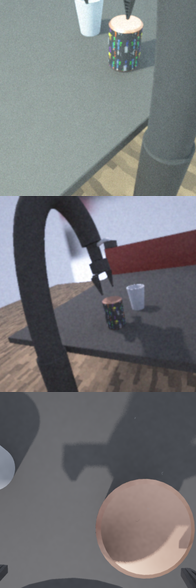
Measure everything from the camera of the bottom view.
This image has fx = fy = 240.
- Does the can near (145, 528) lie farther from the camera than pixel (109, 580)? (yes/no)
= No.
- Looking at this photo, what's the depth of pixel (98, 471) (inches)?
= 11.3
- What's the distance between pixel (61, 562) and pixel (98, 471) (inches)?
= 4.5
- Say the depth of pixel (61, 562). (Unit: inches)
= 11.2
